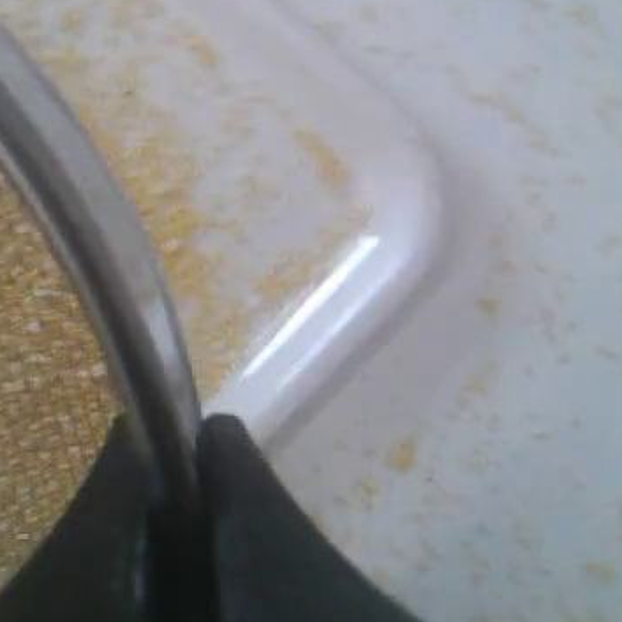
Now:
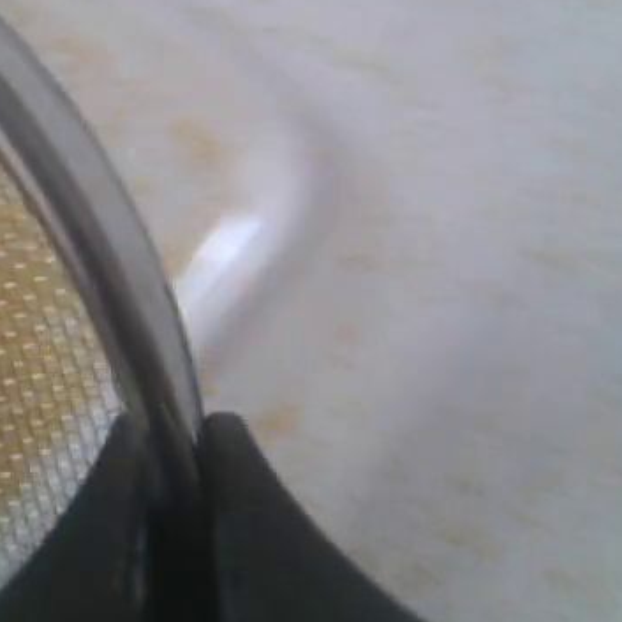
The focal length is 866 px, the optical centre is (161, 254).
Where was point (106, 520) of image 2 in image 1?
on the gripper
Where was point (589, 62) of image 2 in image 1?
out of view
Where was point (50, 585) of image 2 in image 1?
on the gripper
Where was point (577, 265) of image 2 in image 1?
out of view
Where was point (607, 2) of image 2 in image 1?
out of view
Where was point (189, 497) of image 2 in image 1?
on the gripper
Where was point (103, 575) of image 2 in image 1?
on the gripper
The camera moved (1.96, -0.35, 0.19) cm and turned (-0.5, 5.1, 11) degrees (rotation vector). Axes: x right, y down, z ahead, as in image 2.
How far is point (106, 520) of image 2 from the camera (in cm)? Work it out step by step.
Match in image 1: it moves with the camera, so can't triangulate
Estimated depth ≈ 8.9 cm
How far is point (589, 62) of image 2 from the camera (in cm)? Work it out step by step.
Match in image 1: out of view, so can't triangulate
Estimated depth ≈ 20.7 cm
